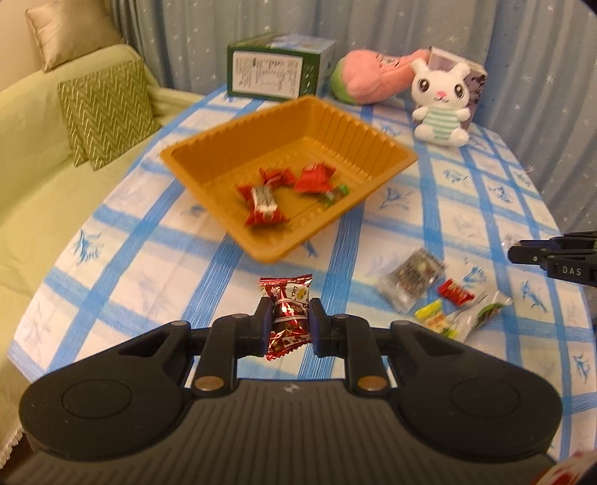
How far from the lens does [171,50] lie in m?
1.007

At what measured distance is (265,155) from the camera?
1.360 ft

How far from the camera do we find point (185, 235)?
1.015 feet

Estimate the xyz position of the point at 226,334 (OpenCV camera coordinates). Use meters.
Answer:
(-0.021, 0.032, 0.085)

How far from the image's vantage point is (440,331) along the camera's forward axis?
23.7 cm

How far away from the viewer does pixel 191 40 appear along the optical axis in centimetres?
94.9

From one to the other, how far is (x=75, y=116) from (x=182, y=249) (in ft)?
3.249

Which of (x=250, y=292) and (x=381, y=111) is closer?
(x=250, y=292)

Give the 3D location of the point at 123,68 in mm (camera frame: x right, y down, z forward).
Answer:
(-706, -703, 854)

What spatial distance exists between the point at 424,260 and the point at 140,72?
126.2 cm

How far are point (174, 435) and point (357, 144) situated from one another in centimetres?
41.8

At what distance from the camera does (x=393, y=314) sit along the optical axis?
264 mm

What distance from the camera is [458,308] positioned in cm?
26.7

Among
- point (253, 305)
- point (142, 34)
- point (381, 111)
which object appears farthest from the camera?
point (142, 34)

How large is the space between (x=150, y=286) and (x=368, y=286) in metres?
0.230

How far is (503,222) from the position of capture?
0.371 metres

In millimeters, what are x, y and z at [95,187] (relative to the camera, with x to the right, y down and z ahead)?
(-730, -181, 837)

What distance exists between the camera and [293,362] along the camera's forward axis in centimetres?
22.8

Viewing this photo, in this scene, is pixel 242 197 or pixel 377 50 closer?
pixel 242 197

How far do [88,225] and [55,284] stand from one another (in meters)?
0.095

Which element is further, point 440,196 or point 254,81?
point 254,81

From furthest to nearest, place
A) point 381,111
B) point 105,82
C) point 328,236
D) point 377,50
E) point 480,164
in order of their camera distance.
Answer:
1. point 105,82
2. point 377,50
3. point 381,111
4. point 480,164
5. point 328,236

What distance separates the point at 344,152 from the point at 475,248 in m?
0.247
